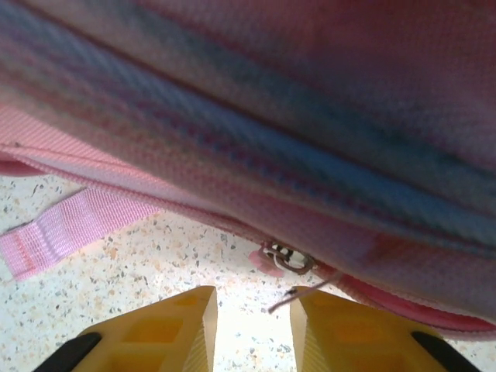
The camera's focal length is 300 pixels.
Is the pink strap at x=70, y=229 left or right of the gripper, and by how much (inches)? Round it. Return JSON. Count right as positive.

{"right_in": -4}

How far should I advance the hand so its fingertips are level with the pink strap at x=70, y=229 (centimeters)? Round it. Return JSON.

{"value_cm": 6}

